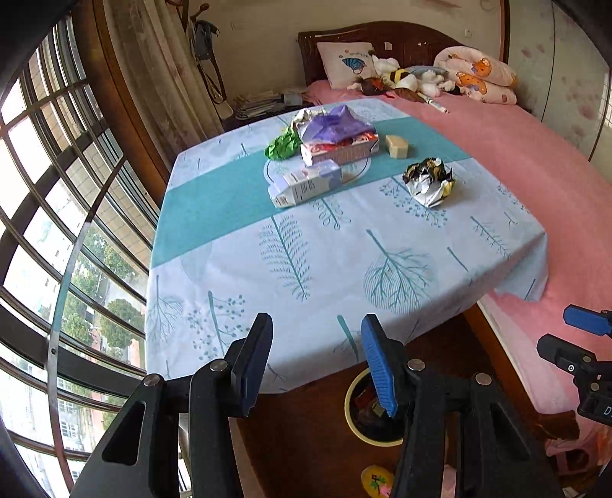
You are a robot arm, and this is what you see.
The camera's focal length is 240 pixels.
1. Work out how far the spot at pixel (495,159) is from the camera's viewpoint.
Depth: 24.5 inches.
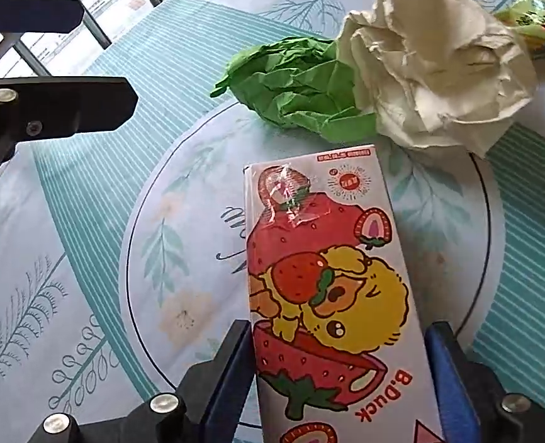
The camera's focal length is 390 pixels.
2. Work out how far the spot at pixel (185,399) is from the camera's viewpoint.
Depth: 3.4 inches.
